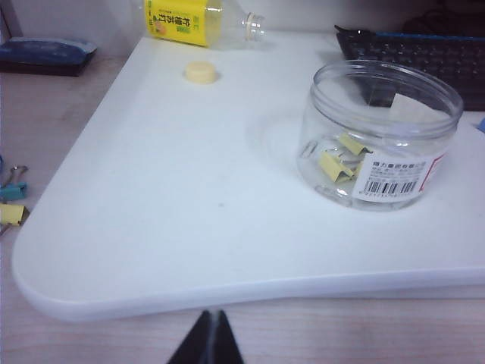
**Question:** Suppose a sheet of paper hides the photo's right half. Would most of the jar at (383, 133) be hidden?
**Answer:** yes

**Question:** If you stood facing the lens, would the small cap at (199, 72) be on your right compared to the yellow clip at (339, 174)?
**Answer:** yes

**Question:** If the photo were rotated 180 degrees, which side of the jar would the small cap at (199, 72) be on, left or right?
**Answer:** right

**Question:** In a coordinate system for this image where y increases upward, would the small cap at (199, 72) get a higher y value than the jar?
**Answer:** yes

